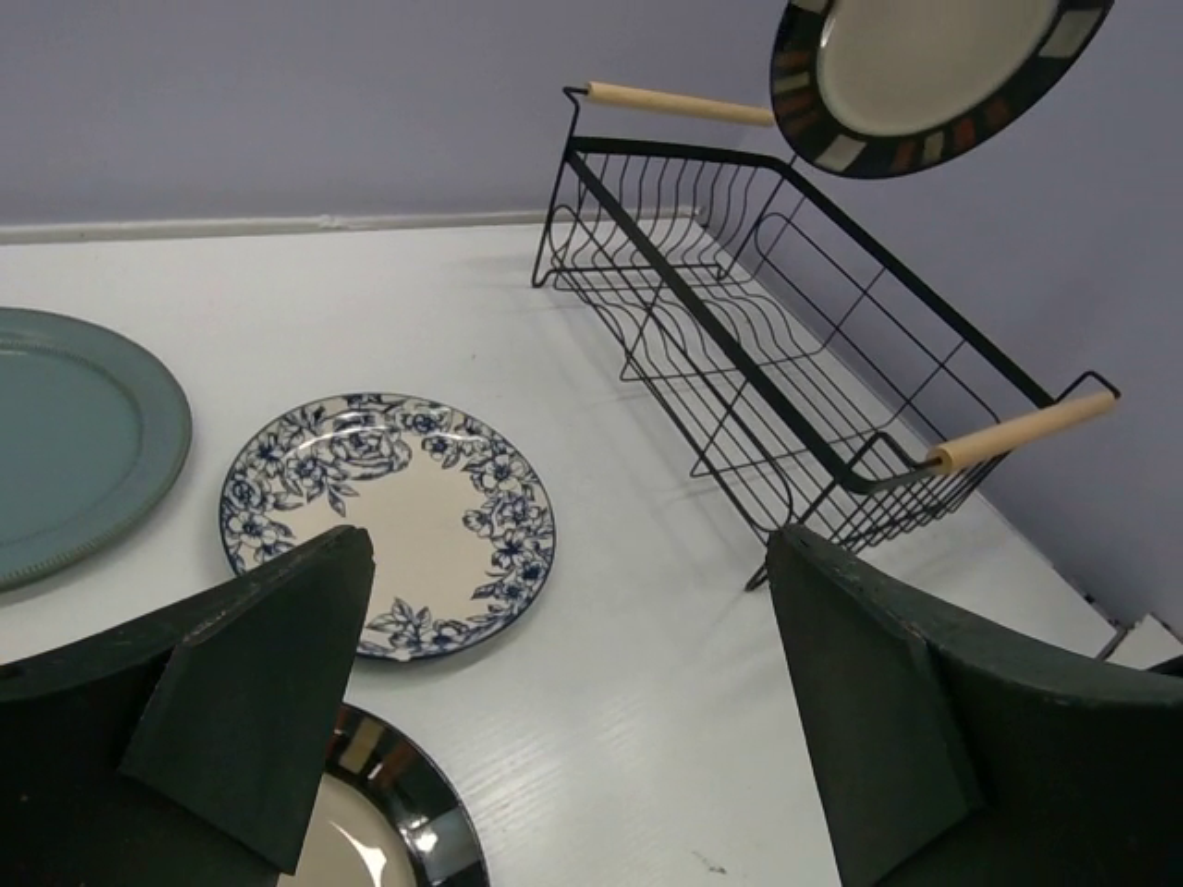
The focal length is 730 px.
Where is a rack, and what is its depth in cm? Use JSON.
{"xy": [795, 370], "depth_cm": 82.2}
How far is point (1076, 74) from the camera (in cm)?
68.2
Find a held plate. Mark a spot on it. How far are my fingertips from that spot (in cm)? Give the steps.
Where the fingertips would meet: pixel (568, 533), depth ≈ 14.9 cm
Held plate: pixel (925, 76), depth ≈ 45.2 cm
Ahead = object depth - fingertip depth = 45.2 - 14.9 = 30.3 cm
Right of the fingertips ≈ 21.3 cm
Down from the fingertips ≈ -25.5 cm
Straight-line distance = sqrt(ahead^2 + right^2 + down^2) = sqrt(30.3^2 + 21.3^2 + (-25.5)^2) = 45.0 cm
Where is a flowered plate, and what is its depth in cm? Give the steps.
Location: (390, 523)
Edges: (259, 431), (527, 607)
Size in the image = sqrt((527 - 259)^2 + (607 - 431)^2) = 321 px
Physical size ≈ 21.3 cm
Distance = focal length * physical size / size in the image = 730 * 21.3 / 321 = 48.4 cm
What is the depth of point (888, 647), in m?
0.09
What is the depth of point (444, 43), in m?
0.66
